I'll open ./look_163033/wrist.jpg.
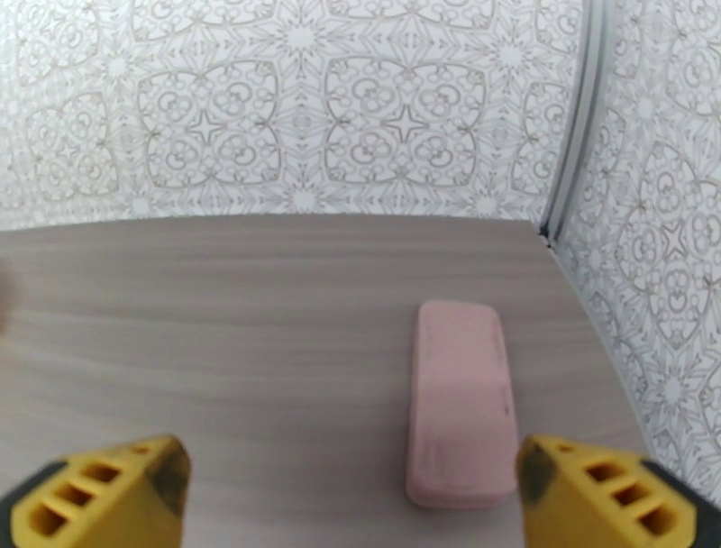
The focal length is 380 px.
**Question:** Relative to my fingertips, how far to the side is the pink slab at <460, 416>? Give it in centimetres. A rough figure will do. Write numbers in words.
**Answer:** Right by six centimetres.

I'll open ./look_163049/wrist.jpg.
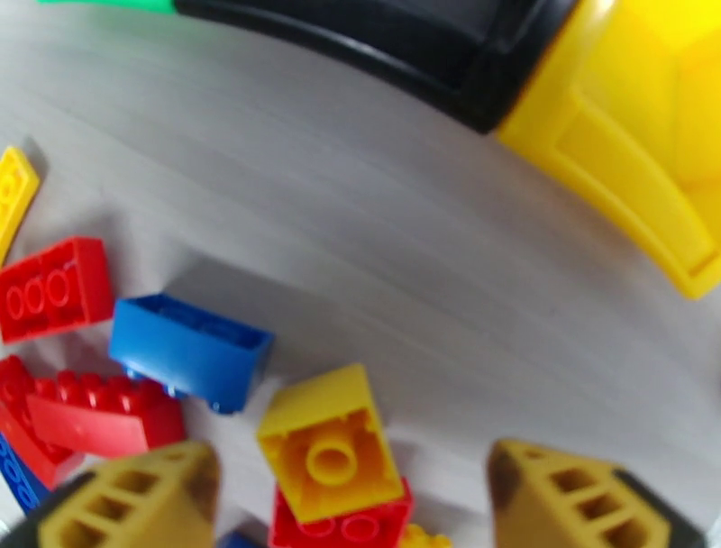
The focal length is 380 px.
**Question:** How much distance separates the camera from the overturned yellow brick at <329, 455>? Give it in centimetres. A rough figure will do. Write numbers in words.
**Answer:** Ten centimetres.

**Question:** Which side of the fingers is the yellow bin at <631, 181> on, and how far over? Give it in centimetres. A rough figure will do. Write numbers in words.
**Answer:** Right by eight centimetres.

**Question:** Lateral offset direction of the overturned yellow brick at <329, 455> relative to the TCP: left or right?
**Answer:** Left.

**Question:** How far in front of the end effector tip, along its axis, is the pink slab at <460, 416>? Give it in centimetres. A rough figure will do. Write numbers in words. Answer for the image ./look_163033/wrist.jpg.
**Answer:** Ten centimetres.

